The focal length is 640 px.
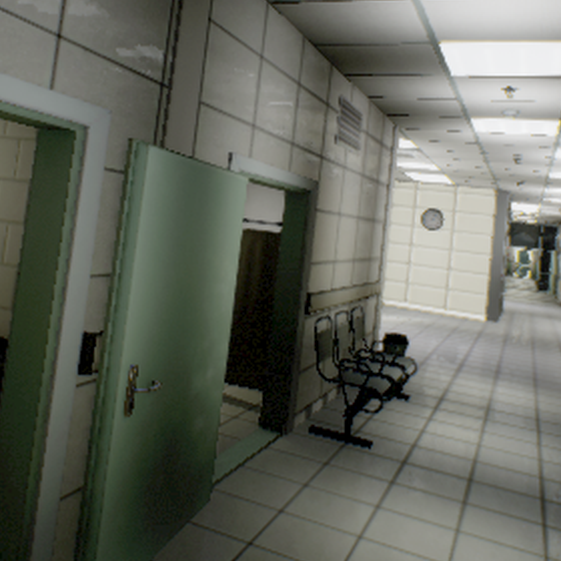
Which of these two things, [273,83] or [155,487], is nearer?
[155,487]

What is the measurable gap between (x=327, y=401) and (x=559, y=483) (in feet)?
7.34

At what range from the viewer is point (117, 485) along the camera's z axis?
2944 millimetres

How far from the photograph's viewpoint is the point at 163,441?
3.37m

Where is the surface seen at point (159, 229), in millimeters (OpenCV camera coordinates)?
(-569, -252, 2932)

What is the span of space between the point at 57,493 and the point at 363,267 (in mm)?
5548

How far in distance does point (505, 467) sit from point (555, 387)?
13.7ft

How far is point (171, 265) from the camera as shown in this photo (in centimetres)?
313

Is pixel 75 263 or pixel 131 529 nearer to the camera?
pixel 75 263

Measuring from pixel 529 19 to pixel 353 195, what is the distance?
3.19m

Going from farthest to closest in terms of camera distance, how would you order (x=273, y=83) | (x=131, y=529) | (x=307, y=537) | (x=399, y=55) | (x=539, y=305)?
(x=539, y=305), (x=399, y=55), (x=273, y=83), (x=307, y=537), (x=131, y=529)

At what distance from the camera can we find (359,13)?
167 inches

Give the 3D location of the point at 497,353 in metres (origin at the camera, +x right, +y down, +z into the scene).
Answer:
(3.69, 1.13, 11.84)

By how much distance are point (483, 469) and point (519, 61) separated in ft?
10.9

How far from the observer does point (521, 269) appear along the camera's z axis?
48.2 meters

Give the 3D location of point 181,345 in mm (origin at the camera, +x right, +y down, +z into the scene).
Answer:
(-530, 311, 3411)

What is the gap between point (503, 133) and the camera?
333 inches

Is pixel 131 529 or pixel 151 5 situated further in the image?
pixel 131 529

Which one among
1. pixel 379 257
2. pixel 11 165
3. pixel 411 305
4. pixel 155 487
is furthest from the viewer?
pixel 411 305

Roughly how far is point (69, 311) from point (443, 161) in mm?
10370

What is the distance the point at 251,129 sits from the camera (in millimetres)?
4274

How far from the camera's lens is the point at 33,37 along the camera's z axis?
7.39 feet

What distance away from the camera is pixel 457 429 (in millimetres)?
6749
